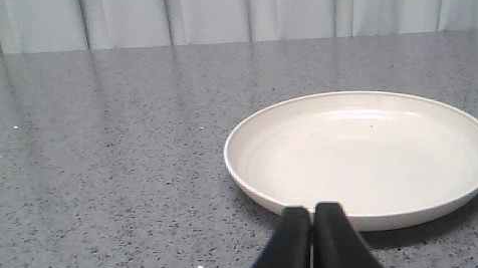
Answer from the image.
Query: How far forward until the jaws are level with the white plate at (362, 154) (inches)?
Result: about 10.0 in
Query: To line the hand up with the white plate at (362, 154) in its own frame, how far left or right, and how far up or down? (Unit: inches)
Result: right 1.8 in, down 4.1 in
